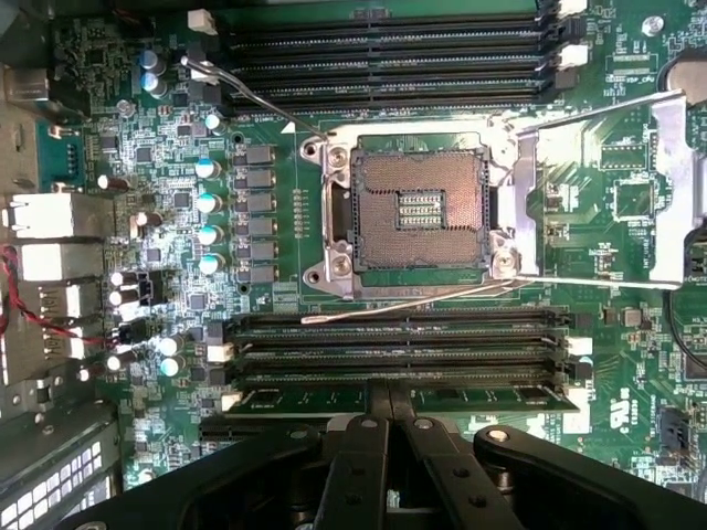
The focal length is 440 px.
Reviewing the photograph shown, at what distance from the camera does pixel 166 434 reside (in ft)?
0.67

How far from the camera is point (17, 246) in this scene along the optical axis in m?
0.17

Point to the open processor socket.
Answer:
(418, 207)

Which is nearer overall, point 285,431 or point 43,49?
point 285,431

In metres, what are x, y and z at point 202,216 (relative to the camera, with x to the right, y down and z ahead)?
(-0.068, -0.024, 0.196)

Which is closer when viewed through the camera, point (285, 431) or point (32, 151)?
point (285, 431)

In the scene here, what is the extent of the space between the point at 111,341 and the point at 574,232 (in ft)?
0.67

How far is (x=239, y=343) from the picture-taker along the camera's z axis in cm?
18.7

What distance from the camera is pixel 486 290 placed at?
0.625ft

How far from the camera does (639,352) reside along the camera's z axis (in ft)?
0.63

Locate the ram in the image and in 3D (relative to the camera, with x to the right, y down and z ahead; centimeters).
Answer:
[447,396], at (4.0, 5.3, 18.2)

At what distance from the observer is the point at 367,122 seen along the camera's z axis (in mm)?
190

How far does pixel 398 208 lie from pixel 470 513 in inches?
5.37

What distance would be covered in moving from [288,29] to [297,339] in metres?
0.14

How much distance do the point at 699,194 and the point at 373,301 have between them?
0.12 m

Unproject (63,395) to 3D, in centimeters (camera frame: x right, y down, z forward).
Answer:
(-12.7, 5.5, 18.9)

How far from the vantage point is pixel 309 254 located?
7.64 inches

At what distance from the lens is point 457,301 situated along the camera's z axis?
0.629ft
